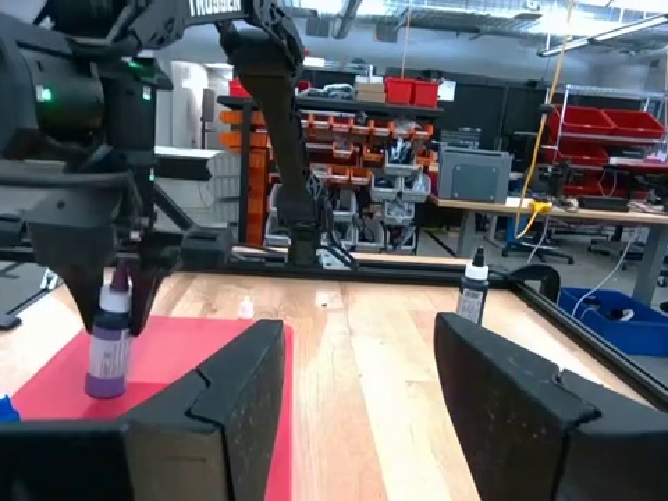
**Distance to the surface at x=657, y=368 exceeds distance to the surface at x=478, y=459 by how much in cm? Digits only.**
209.6

**Which of these is closer to the viewer: the surface at x=24, y=27 or the surface at x=269, y=89?**
surface at x=24, y=27

**Need depth of the surface at x=487, y=152 from the camera. [cm] Digits only.**
206.4

